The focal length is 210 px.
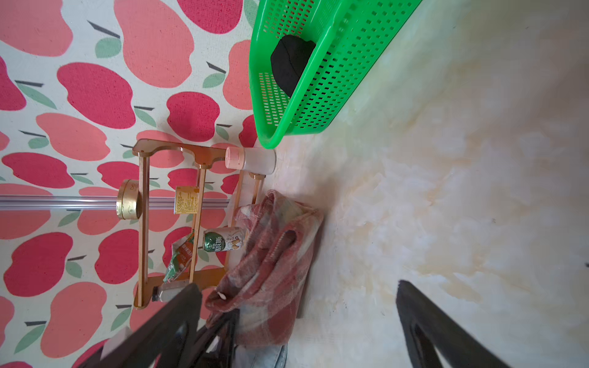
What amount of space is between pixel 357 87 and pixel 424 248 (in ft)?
0.664

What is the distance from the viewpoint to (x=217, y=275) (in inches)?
32.48

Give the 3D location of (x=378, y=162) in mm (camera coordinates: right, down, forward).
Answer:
(99, -18, 245)

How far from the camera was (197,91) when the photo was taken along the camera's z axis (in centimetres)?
53.8

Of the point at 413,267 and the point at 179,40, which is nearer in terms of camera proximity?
the point at 413,267

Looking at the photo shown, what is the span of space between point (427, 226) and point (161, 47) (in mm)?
571

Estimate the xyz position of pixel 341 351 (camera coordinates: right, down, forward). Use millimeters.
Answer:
(63, 217, 277)

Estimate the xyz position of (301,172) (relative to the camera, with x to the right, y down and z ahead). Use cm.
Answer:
(1.4, -1.2, 39.9)

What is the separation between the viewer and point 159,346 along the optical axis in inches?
2.73

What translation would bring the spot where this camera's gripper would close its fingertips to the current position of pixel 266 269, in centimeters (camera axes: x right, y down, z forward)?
(-3.8, 6.0, 17.7)

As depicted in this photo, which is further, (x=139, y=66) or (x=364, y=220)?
(x=139, y=66)

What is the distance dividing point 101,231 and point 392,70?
42.10 inches

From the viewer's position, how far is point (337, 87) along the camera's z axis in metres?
0.258

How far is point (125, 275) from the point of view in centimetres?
76.7

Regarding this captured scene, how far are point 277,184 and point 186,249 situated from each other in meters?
0.371

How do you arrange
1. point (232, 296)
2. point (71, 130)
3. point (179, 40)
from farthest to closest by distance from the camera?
point (71, 130) > point (179, 40) > point (232, 296)

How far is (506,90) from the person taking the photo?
0.151 metres

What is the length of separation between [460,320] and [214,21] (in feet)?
1.856

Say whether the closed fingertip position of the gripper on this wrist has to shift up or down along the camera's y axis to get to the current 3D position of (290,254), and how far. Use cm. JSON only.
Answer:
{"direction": "down", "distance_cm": 4.3}

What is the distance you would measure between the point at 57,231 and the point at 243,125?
0.767 m

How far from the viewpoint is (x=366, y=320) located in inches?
9.63

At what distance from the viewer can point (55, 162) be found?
2.098 feet

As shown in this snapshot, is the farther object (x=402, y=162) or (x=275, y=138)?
(x=275, y=138)

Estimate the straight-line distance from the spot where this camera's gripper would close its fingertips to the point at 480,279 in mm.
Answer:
156

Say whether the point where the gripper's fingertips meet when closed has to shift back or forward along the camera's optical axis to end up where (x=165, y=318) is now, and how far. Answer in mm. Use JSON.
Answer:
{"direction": "back", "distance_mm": 23}

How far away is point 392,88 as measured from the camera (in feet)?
0.770

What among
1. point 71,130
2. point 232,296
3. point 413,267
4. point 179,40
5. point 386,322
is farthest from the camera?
point 71,130
